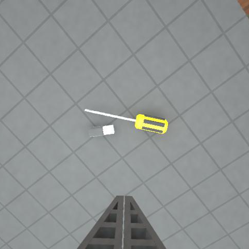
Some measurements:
The plug near column 100, row 130 — depth? A rough figure will do. Answer in a sentence. The camera is separated from the plug near column 100, row 130 by 268 millimeters.
How do the point at column 68, row 192 and the screwdriver near column 143, row 122 compare, which is closer to the camera? Answer in a sentence. Between the screwdriver near column 143, row 122 and the point at column 68, row 192, the nearer to the camera turns out to be the screwdriver near column 143, row 122.
Report the depth value at the point at column 52, row 95. A rough figure will do. Answer in a sentence. The estimated depth of the point at column 52, row 95 from the camera is 273 millimeters.
Straight-line distance, the plug near column 100, row 130 to the screwdriver near column 143, row 122? A rough figure will do. Answer in a sentence. distance from the plug near column 100, row 130 to the screwdriver near column 143, row 122 is roughly 63 millimeters
Depth estimate for the point at column 161, row 20, please. A rough figure will do. Answer in a sentence. Seen from the camera, the point at column 161, row 20 lies at a depth of 243 millimeters.
what depth is the point at column 79, row 13 at
A rough figure will do. Answer in a sentence. Seen from the camera, the point at column 79, row 13 lies at a depth of 247 millimeters.
Quick check: how far is the point at column 161, row 20 from the point at column 79, row 13? A rough figure will do. Answer in a sentence. Going straight from the point at column 161, row 20 to the point at column 79, row 13 covers 109 millimeters.
